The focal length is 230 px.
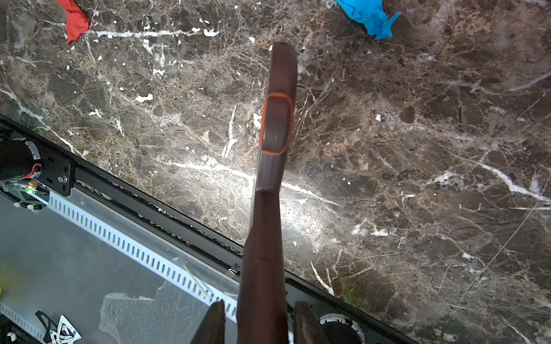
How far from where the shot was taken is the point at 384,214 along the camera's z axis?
29.8cm

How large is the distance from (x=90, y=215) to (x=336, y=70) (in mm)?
471

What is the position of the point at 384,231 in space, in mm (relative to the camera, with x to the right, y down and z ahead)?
(136, 72, 302)

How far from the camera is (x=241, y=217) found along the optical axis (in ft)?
1.11

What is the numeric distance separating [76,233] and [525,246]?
0.68 meters

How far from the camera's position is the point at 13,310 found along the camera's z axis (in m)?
0.51

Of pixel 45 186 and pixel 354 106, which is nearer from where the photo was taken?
pixel 354 106

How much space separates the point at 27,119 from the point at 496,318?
773mm

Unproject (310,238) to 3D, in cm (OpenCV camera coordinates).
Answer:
(4.8, 8.8, 32.3)

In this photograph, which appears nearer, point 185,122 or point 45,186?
point 185,122

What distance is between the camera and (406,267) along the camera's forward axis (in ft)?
1.00

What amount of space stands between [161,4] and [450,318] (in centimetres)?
53.7

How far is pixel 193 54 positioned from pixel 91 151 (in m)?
0.25

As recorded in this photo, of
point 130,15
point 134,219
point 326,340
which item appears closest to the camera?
point 326,340

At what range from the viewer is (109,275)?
416mm

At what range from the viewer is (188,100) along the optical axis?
0.33 metres

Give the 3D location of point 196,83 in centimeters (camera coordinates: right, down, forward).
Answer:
(-11.1, -11.4, 31.8)

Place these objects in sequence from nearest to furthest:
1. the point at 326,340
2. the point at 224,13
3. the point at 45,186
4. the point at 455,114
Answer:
the point at 326,340, the point at 455,114, the point at 224,13, the point at 45,186

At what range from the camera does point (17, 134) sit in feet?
1.29

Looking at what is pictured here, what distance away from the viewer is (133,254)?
395 millimetres

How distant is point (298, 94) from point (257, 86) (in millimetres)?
55

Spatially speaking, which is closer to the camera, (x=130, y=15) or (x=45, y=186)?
(x=130, y=15)

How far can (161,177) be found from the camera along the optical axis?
357mm
